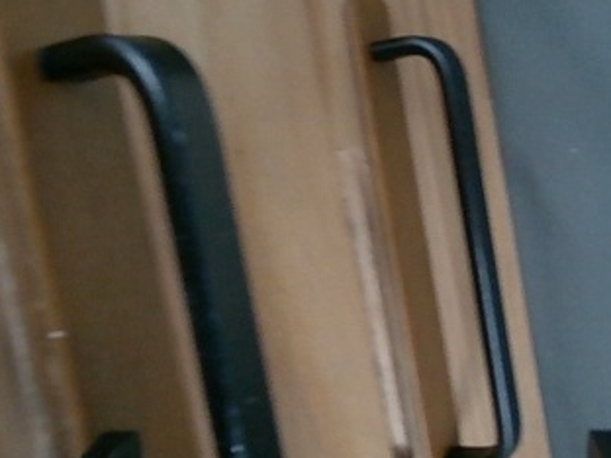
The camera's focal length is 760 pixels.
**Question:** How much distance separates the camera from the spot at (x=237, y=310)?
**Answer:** The camera is 0.143 m from the spot at (x=237, y=310).

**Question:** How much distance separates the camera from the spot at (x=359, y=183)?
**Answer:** The camera is 0.254 m from the spot at (x=359, y=183).

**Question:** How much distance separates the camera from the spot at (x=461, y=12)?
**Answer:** The camera is 0.362 m from the spot at (x=461, y=12).

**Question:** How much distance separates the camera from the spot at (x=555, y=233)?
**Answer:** The camera is 0.392 m from the spot at (x=555, y=233).

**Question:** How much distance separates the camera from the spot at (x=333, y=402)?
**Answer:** The camera is 0.228 m from the spot at (x=333, y=402).

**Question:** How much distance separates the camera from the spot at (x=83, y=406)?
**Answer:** The camera is 0.152 m from the spot at (x=83, y=406).

